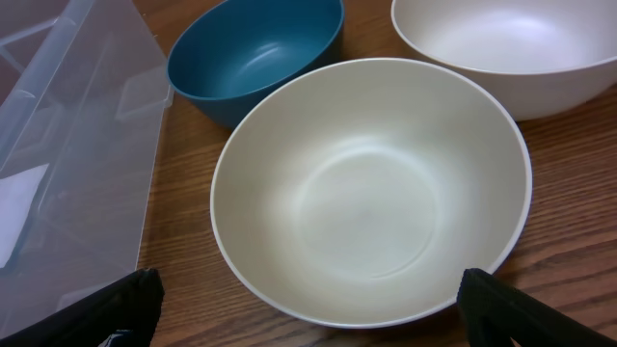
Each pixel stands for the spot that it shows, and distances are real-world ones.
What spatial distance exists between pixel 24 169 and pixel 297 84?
0.165m

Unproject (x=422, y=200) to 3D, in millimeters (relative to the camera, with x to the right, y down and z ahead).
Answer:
(81, 19, 217)

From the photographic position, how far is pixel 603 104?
8.66 inches

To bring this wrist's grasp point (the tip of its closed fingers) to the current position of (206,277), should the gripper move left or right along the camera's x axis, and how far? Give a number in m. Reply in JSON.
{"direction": "left", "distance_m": 0.072}

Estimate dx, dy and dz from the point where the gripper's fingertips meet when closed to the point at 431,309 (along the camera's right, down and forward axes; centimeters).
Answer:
(4.9, 1.9, 2.7)

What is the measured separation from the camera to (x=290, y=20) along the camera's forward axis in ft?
1.100

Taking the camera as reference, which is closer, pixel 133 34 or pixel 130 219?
pixel 130 219

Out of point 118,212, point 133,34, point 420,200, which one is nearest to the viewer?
point 420,200

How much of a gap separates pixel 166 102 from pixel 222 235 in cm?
24.7

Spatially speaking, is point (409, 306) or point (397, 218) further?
point (397, 218)

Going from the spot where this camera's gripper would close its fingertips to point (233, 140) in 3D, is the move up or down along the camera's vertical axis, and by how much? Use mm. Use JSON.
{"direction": "up", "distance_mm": 56}

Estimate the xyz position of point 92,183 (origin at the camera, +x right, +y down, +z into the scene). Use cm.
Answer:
(-14.8, 0.8, 21.5)

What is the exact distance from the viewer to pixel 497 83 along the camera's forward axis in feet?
0.613

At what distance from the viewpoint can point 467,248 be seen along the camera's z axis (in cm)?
17.5

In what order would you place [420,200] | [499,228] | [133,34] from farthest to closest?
[133,34], [420,200], [499,228]

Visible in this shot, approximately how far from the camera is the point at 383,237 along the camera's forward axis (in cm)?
21.0

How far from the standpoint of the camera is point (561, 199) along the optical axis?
192 mm

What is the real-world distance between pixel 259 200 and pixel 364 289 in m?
0.090

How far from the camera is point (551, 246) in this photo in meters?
0.180

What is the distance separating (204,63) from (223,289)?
22.7cm

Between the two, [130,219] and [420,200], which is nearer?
[420,200]

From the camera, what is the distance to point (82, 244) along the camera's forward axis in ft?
0.650

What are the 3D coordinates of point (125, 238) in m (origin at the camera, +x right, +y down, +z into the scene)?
(-0.140, 0.052, 0.242)

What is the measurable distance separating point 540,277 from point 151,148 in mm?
319

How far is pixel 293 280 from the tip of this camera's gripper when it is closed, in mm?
101

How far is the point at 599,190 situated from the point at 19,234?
0.326 meters

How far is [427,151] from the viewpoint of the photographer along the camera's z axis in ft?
0.732
